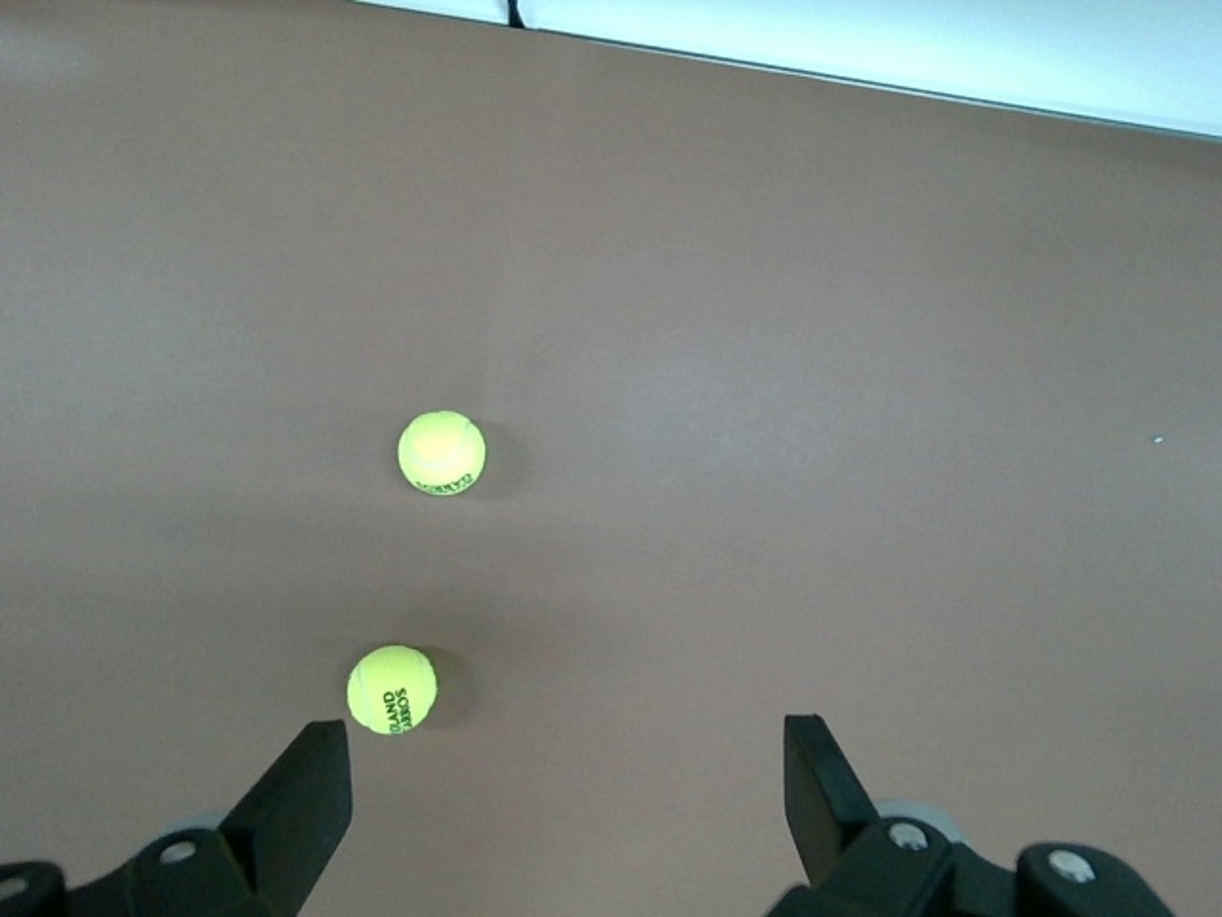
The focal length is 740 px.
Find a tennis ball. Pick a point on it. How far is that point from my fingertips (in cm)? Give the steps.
Where the fingertips would meet: at (566, 730), depth ~ 16.4 cm
Tennis ball: at (392, 682), depth ~ 56.0 cm
Forward = object depth - fingertip depth = 56.0 - 16.4 = 39.6 cm
Right of the fingertips ~ -15.9 cm
Down from the fingertips ~ 10.8 cm
Straight-line distance = sqrt(forward**2 + right**2 + down**2) = sqrt(39.6**2 + (-15.9)**2 + 10.8**2) = 44.0 cm
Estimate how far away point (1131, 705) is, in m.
0.639
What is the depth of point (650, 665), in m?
0.626
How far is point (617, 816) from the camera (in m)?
0.625
